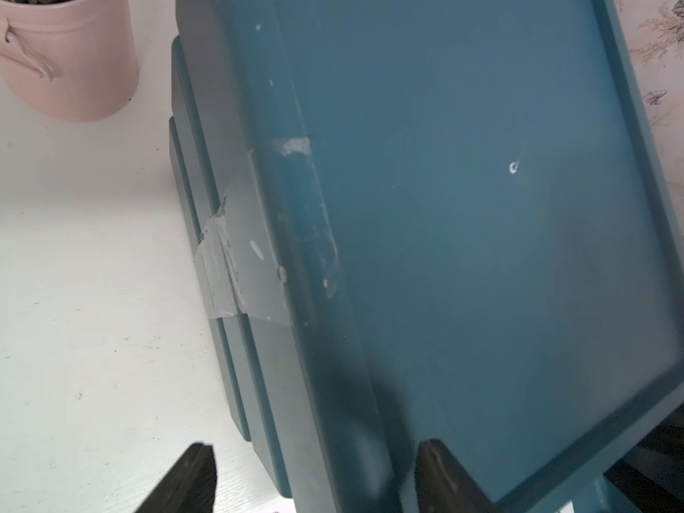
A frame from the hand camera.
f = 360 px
[request] Moving forward 84 mm along where it's aimed, does the hand stay short of the pen cup near (60, 50)?
A) Yes B) No
[reply] A
[request] What's the horizontal offset of the pen cup near (60, 50) from the tool tip in this view?
A) left: 146 mm B) right: 146 mm
[reply] A
